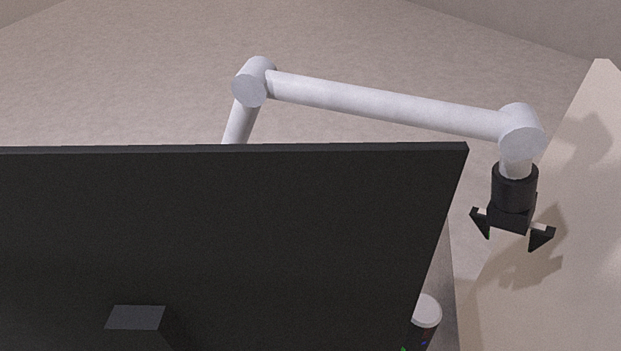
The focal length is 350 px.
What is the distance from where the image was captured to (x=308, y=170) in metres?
0.225

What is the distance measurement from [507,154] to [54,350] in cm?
65.7

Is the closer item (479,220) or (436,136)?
(479,220)

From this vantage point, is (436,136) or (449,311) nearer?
(449,311)

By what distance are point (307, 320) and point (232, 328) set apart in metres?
0.091

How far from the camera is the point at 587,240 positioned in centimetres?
54.5

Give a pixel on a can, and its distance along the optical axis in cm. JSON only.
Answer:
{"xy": [422, 324], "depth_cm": 48.0}

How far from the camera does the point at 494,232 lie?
170.0cm

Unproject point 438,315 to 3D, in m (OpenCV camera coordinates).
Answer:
(0.180, 0.197, 0.487)

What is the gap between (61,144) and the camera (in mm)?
2403

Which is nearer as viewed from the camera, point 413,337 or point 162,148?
point 162,148

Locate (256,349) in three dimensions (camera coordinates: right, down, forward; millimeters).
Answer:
(-68, 221, 437)

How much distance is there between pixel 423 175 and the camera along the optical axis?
22.4 cm

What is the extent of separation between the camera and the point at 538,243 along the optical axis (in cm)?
56.3

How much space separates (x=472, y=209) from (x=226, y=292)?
462 mm

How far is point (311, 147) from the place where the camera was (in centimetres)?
21.5

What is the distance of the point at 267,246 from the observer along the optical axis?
11.19 inches

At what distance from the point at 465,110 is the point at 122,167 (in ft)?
1.312
